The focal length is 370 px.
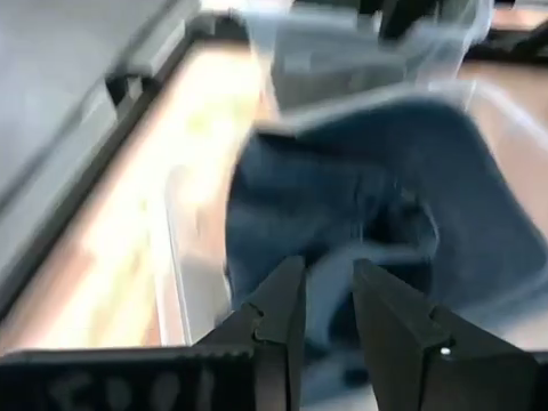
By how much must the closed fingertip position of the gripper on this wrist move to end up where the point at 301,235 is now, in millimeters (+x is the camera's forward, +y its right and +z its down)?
(121, 0, -1)

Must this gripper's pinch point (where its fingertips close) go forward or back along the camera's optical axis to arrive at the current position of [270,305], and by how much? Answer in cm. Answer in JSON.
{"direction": "back", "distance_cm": 3.5}

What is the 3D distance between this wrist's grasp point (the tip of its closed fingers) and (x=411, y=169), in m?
0.159

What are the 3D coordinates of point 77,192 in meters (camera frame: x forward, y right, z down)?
(0.432, -0.222, -0.015)

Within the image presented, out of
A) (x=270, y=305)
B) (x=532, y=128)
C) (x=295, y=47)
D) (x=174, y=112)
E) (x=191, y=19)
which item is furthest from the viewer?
(x=191, y=19)

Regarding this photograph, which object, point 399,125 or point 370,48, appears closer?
point 399,125

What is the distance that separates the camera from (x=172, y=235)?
0.395m

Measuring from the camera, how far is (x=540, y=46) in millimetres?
498

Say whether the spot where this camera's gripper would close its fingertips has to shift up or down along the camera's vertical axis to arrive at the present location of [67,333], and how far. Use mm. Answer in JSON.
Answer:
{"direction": "down", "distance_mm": 95}

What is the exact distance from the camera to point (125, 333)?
0.333 m

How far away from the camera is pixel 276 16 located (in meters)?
0.350

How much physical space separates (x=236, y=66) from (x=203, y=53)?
7.4 cm

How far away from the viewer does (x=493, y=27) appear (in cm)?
56.7

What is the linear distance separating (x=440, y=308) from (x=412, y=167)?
187mm

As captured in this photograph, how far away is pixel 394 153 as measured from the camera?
24.6 cm

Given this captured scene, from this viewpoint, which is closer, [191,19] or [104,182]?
[104,182]

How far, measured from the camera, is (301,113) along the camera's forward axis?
18.18 inches

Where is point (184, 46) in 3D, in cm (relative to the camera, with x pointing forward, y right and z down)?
(60.6, -14.3, -25.6)

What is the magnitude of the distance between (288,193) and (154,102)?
0.379 metres

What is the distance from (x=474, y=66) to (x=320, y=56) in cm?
29.4

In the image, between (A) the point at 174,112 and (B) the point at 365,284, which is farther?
(A) the point at 174,112

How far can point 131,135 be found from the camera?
0.502 meters

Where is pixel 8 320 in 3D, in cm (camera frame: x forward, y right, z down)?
(35.3, -24.3, 10.6)

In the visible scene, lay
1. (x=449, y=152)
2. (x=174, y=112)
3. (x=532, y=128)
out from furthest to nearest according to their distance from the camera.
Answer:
1. (x=174, y=112)
2. (x=532, y=128)
3. (x=449, y=152)

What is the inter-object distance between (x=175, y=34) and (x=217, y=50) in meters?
0.076

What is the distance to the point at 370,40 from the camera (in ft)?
1.181

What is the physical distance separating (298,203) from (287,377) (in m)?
0.179
